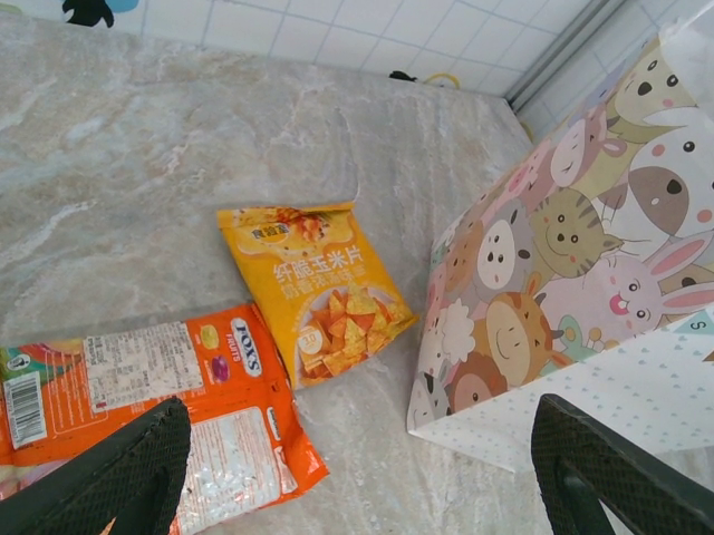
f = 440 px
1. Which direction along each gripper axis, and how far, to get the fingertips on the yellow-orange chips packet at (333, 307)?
left: 20 mm, then down: 111 mm, then forward: 222 mm
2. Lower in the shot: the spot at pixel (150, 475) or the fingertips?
the spot at pixel (150, 475)
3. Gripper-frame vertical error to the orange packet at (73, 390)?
down: 94 mm
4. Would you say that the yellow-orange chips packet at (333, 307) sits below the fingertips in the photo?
no
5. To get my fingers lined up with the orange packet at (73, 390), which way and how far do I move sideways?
left: 156 mm
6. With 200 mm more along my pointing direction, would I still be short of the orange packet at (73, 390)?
no
